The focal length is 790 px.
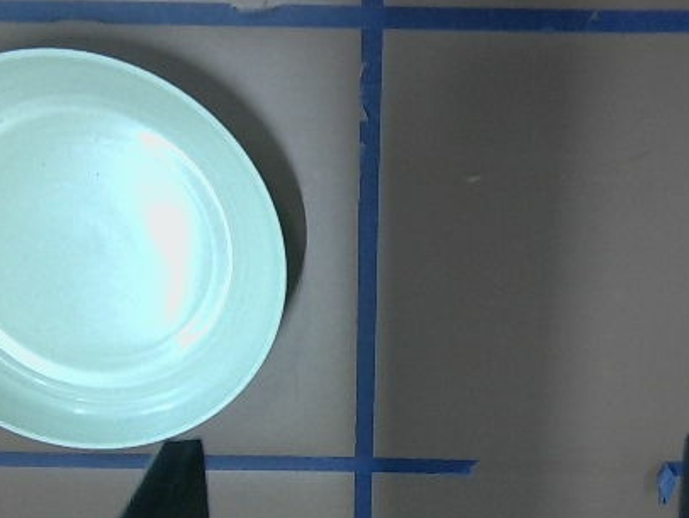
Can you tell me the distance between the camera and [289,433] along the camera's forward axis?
433mm

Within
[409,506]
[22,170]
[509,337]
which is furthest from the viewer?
[409,506]

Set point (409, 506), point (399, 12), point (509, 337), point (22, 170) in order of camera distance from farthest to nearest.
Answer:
point (409, 506) → point (509, 337) → point (22, 170) → point (399, 12)

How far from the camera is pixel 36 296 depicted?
1.321 ft

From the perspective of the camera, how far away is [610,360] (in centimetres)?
40.9

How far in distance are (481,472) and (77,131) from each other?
0.899ft

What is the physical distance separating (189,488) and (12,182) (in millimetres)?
291

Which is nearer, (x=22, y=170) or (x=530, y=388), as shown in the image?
(x=22, y=170)

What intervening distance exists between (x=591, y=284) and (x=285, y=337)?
15.8 cm

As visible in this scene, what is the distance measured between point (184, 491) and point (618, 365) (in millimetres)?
328

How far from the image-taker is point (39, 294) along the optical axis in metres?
0.40

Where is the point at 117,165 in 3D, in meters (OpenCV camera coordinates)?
(-0.106, -0.044, 0.378)

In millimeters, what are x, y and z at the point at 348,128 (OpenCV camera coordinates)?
(2, -61, 373)

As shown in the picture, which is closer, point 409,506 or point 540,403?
point 540,403

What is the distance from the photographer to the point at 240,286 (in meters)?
0.39

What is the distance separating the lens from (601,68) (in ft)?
1.17

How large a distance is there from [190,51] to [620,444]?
301mm

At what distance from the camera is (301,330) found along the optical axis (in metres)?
0.41

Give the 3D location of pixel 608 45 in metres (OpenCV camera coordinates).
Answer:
(0.119, -0.097, 0.354)

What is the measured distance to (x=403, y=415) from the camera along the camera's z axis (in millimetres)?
426

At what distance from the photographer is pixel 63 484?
452mm

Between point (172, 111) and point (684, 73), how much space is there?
233mm

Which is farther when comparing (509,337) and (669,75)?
(509,337)
